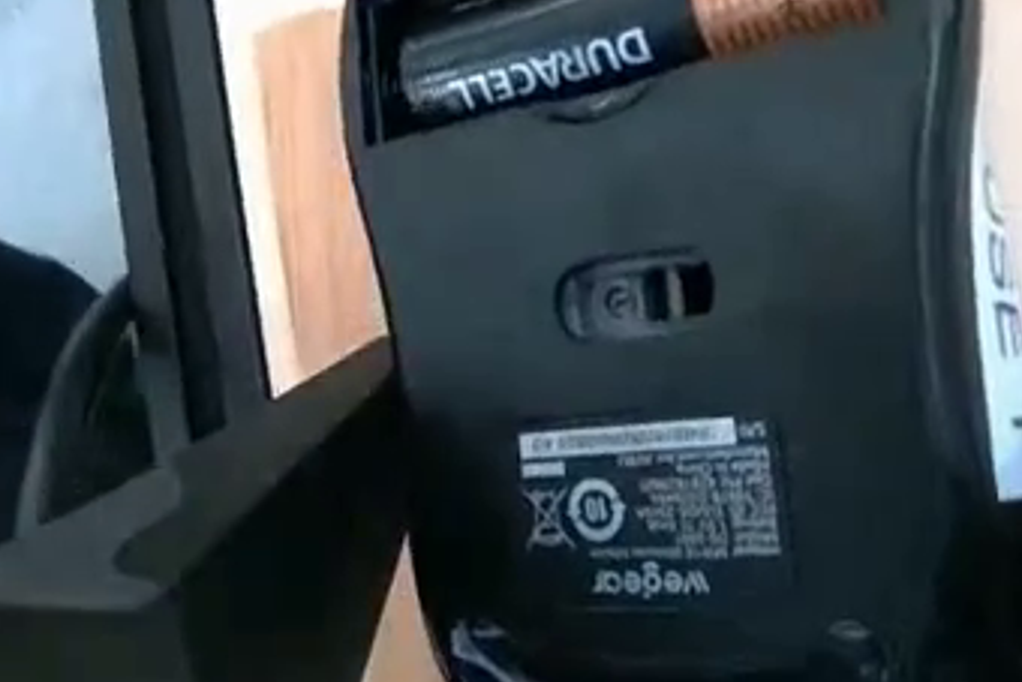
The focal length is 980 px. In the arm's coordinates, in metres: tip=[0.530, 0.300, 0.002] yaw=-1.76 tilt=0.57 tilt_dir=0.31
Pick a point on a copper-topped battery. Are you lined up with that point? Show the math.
Copper-topped battery: at (629, 19)
Spot straight below the gripper: (694, 379)
Offset right in the image ≈ 0.002 m
Offset up in the image ≈ 0.030 m
Image right, in the arm's axes = (cos(yaw), sin(yaw)) = (cos(-1.76), sin(-1.76)) = (-0.188, -0.982)
Image up, in the arm's axes = (-sin(yaw), cos(yaw)) = (0.982, -0.188)
Move = offset right × image right + offset up × image up = 0.002 × (-0.188, -0.982) + 0.030 × (0.982, -0.188) = (0.029, -0.008) m
New position = tip + move = (0.530, 0.300) + (0.029, -0.008) = (0.559, 0.292) m
Distance to move = √(0.029² + (-0.008)²) = 0.030 m
Lined up (within 0.02 m)? 0.030 ≥ 0.02, so no
